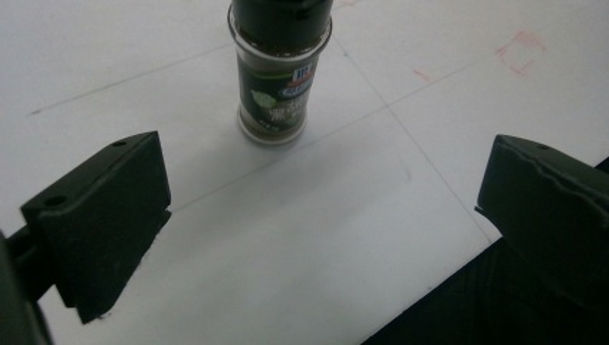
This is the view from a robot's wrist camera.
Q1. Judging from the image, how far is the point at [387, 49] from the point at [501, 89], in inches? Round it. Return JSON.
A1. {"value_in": 4}

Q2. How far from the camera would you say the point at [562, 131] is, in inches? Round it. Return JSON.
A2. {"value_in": 9}

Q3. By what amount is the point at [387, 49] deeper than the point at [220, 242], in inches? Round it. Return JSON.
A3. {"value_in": 3}

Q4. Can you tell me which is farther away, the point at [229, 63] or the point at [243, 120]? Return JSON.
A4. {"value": "point at [229, 63]"}

